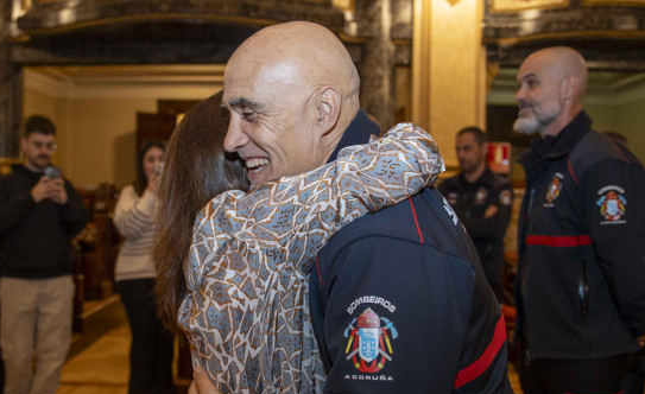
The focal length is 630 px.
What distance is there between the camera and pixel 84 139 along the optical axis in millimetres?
13021

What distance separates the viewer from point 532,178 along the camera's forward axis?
2.44 m

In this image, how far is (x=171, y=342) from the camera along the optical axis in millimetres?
3801

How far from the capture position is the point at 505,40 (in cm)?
732

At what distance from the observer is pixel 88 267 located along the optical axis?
759 centimetres

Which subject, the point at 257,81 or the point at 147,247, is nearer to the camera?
the point at 257,81

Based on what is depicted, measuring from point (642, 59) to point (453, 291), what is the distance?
794 cm

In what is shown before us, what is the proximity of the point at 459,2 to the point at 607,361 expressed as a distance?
5851 millimetres

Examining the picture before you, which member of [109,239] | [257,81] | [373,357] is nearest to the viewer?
[373,357]

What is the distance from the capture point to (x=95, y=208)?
26.9 feet

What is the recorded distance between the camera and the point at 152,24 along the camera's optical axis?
6854 mm

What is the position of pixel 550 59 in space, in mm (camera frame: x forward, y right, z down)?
(2380, 831, -499)

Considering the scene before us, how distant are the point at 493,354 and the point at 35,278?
2.98 m

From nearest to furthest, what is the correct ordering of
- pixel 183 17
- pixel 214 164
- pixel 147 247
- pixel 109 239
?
pixel 214 164
pixel 147 247
pixel 183 17
pixel 109 239

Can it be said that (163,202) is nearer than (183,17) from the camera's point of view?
Yes

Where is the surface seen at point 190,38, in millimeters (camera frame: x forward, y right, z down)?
(7448, -1541, -1847)

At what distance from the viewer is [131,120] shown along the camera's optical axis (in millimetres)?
13023

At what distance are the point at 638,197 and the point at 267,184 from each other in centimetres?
157

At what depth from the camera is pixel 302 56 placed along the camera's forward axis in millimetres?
1012

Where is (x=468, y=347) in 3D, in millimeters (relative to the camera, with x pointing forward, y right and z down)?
(981, 226, 233)

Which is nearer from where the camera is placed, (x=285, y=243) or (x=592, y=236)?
(x=285, y=243)

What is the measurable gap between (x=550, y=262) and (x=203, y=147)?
1417 mm

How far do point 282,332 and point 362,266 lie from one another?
0.61 ft
